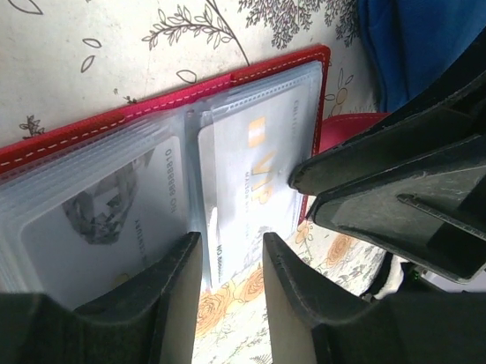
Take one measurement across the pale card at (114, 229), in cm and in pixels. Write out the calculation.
Real size: about 5.4 cm
Endpoints: (37, 275), (185, 187)
Size in pixels = sqrt((185 - 37)^2 + (275 - 187)^2) = 172 px
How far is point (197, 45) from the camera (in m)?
0.121
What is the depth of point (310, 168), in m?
0.172
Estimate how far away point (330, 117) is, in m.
0.200
